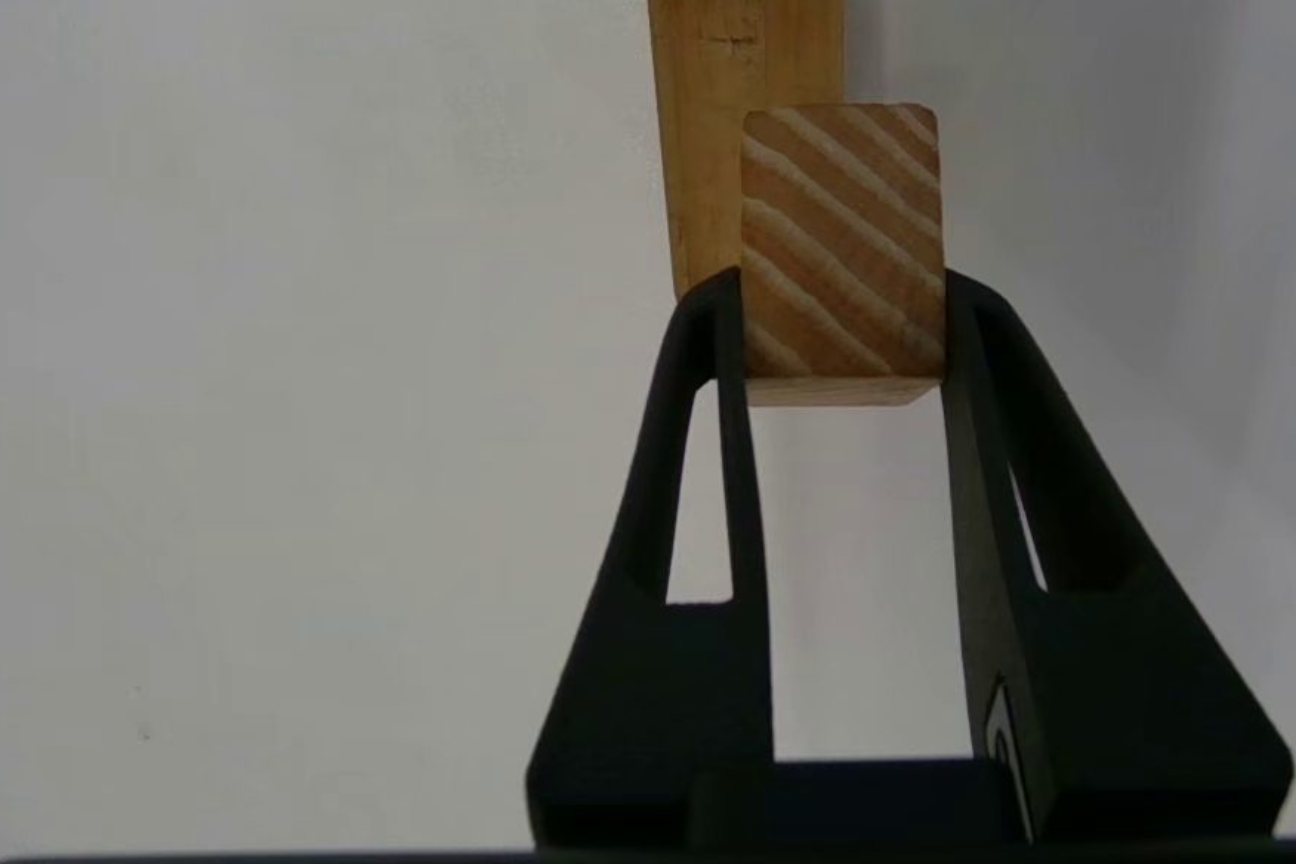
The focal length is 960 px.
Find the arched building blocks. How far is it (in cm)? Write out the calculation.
Location: (722, 96)
Edges: (657, 109), (843, 94)
Apparent size = √((843 - 657)² + (109 - 94)²) = 187 px
Actual size ≈ 3.0 cm
Depth = focal length × actual size / apparent size = 960 × 3.0 / 187 = 15.4 cm
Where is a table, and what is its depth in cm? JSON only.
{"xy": [188, 317], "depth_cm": 23.4}
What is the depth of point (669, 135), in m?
0.16
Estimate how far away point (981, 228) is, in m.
0.20
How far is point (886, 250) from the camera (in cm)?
11.6
